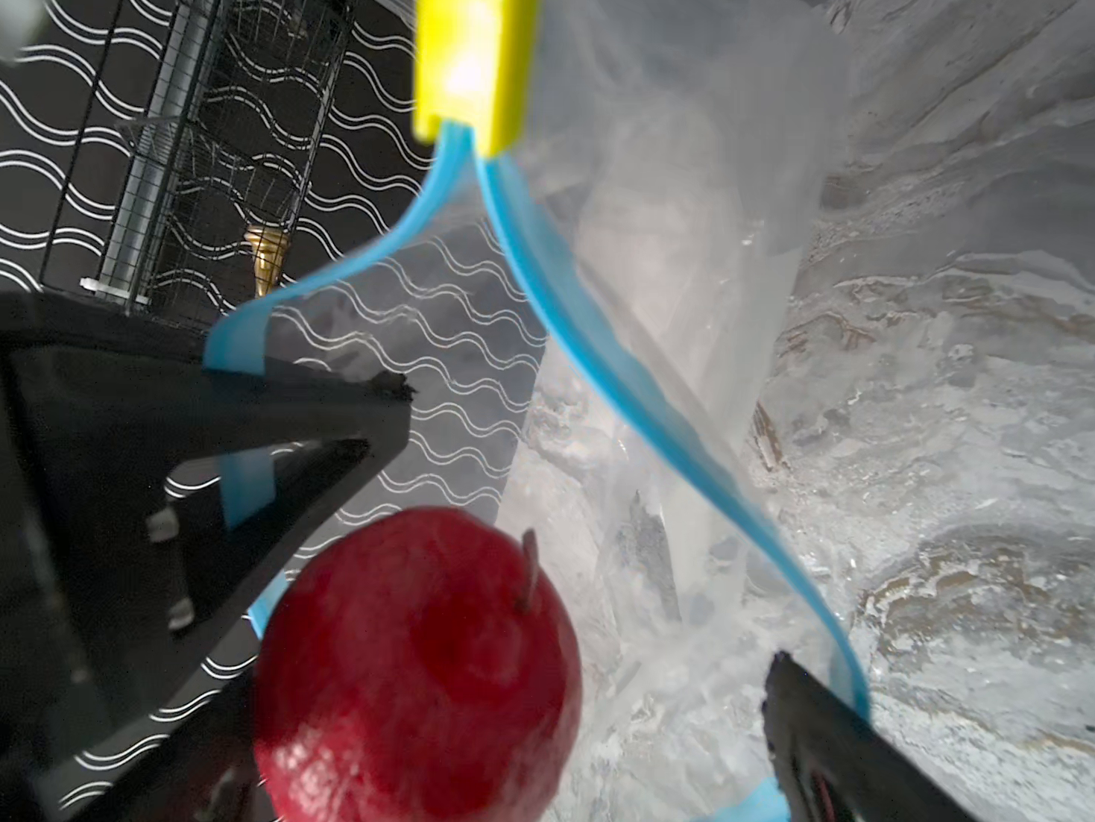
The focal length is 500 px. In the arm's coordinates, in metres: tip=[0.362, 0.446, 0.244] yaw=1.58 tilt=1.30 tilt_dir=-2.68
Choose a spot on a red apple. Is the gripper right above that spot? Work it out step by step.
Red apple: pixel (420, 693)
Going straight down, the gripper lands at: (515, 691)
Gap right in the image ≈ 0.005 m (as if seen from straight overhead; perspective puts the point's pixel left of the landing spot)
Gap up in the image ≈ -0.002 m
Image right, in the arm's axes = (cos(yaw), sin(yaw)) = (cos(1.58), sin(1.58)) = (-0.009, 1.000)
Image up, in the arm's axes = (-sin(yaw), cos(yaw)) = (-1.000, -0.009)
Move = gap right × image right + gap up × image up = 0.005 × (-0.009, 1.000) + (-0.002) × (-1.000, -0.009) = (0.002, 0.005) m
Goal = tip + move = (0.362, 0.446) + (0.002, 0.005) = (0.364, 0.451) m
Length of the move = √(0.002² + 0.005²) = 0.005 m
Lined up (within 0.02 m)? 0.005 < 0.02, so yes
